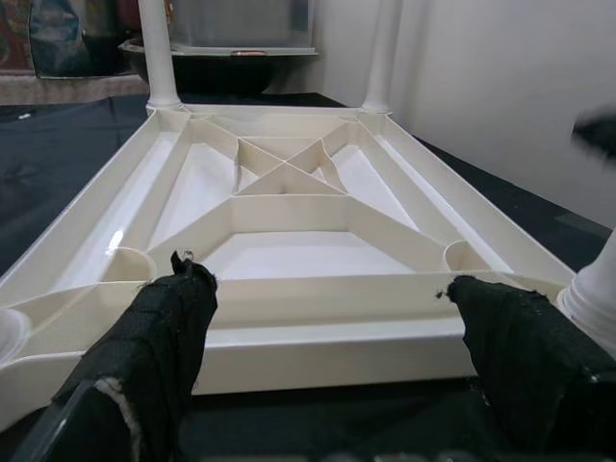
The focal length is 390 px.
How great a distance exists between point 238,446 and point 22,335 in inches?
3.73

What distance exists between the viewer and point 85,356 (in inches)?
2.50

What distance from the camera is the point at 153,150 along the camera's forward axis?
0.442 meters

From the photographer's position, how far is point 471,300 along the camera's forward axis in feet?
0.320

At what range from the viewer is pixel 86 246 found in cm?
25.4

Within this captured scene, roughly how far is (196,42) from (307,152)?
1.508 ft

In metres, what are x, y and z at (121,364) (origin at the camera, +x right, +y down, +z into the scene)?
(-0.030, 0.021, 0.061)

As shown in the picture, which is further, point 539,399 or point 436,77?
point 436,77

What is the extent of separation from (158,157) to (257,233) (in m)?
0.190

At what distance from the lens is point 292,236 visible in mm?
302

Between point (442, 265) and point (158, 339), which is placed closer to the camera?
point (158, 339)

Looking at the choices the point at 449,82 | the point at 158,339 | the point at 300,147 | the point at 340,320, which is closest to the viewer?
the point at 158,339

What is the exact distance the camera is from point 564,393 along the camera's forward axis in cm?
6.4

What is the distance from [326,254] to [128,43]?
0.757 m

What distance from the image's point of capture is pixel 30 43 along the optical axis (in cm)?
86.2

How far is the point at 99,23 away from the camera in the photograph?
0.898m

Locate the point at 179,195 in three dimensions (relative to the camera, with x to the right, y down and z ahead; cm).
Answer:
(-12.0, -3.3, 35.8)
